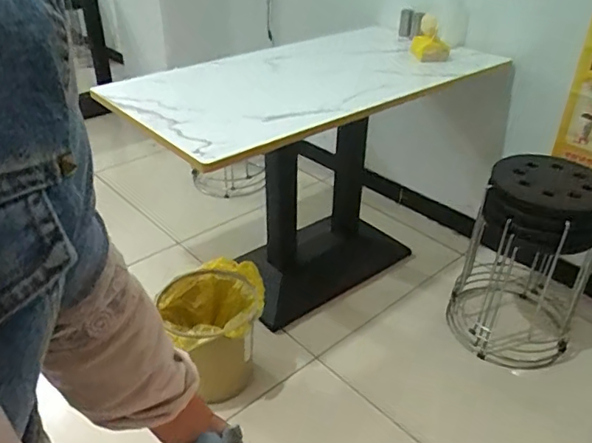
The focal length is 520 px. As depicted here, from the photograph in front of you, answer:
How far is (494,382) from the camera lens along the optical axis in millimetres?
1491

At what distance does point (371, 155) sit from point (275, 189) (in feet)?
1.734

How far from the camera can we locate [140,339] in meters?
0.415

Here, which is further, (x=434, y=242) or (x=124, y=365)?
(x=434, y=242)

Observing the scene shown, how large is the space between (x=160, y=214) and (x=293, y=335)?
780mm

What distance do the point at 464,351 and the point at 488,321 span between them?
8.75 inches

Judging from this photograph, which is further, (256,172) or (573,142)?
(256,172)

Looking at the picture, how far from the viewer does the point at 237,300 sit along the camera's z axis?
141.8cm

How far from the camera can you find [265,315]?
1.663 m

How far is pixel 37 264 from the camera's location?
0.634 ft

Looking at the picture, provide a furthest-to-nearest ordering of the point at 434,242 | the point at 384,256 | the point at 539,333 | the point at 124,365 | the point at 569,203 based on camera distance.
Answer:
the point at 434,242, the point at 384,256, the point at 539,333, the point at 569,203, the point at 124,365

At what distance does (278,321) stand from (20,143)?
4.946ft

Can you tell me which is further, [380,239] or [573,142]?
[380,239]

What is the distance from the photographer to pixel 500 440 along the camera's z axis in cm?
136.4

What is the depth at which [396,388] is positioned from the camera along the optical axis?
1.471 meters

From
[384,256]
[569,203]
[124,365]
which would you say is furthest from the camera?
[384,256]

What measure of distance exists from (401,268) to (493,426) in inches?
24.60

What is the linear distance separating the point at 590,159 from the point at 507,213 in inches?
16.34

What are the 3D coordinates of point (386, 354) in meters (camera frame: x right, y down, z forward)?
(0.269, 0.394, 1.552)

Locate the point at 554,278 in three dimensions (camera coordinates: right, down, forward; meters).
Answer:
(0.833, 0.186, 1.690)

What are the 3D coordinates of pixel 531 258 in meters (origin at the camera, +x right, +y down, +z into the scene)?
(0.763, 0.119, 1.692)

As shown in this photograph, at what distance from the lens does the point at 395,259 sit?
191.8 centimetres

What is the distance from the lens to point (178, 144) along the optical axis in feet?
3.710
